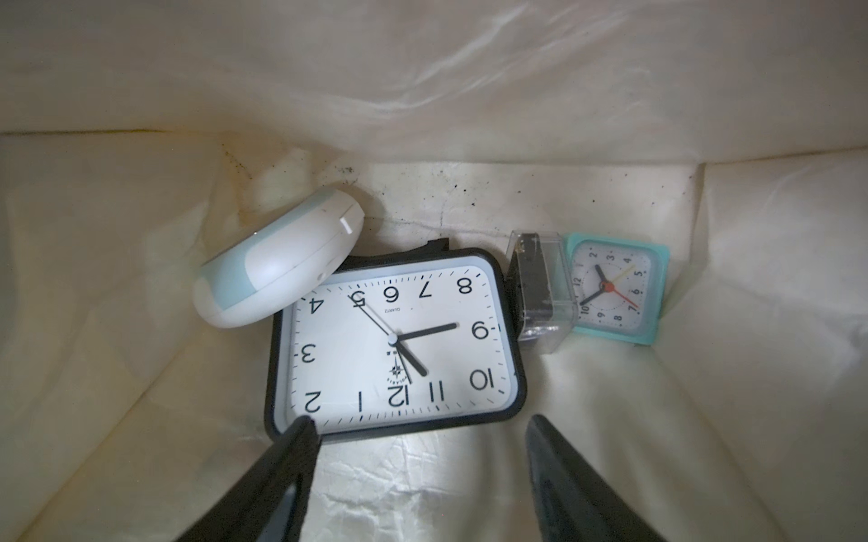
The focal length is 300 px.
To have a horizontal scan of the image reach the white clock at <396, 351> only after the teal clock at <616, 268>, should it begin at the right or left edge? right
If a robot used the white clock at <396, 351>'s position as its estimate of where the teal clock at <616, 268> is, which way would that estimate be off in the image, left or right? left
